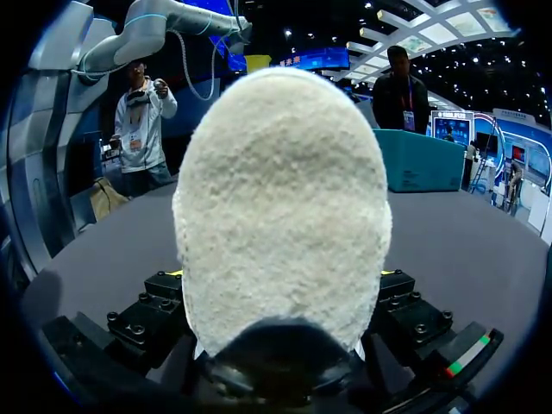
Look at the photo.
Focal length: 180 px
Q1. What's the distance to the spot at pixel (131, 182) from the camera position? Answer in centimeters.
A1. around 103.4 centimeters

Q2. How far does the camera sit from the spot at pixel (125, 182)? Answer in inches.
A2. around 40.0 inches

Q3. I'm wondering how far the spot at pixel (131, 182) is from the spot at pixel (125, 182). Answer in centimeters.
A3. around 6.1 centimeters

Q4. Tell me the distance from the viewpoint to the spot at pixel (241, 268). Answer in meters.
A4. around 0.046 meters

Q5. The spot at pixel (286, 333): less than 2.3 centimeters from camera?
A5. no

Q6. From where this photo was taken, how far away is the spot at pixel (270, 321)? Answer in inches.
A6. around 1.7 inches

